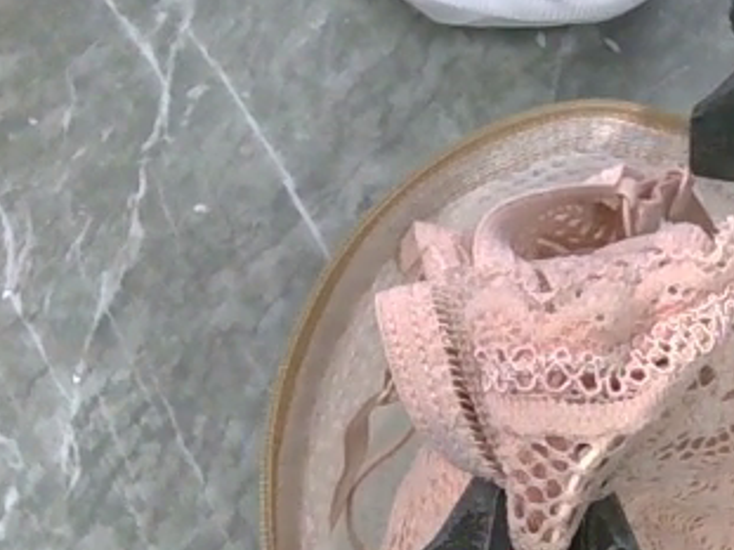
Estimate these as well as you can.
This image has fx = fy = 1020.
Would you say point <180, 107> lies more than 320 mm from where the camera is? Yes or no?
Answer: Yes.
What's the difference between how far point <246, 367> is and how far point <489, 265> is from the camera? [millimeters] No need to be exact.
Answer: Around 267 mm, I think.
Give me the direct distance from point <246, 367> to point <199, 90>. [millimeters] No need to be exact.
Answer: About 123 mm, straight-line.
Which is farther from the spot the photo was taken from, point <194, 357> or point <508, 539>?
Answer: It's point <194, 357>.
